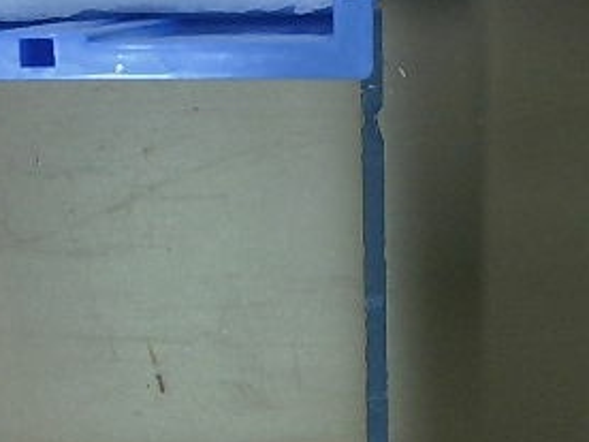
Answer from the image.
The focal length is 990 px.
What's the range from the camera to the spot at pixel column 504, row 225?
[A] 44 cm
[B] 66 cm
A
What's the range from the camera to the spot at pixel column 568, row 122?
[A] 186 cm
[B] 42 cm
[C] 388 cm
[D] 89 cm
B
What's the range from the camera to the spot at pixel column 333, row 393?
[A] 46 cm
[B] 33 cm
A
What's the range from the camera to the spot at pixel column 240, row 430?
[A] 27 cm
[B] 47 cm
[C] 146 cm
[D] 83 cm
B
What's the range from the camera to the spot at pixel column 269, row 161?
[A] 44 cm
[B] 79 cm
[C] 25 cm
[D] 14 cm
A
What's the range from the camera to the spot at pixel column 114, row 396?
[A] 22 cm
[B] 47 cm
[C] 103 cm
B
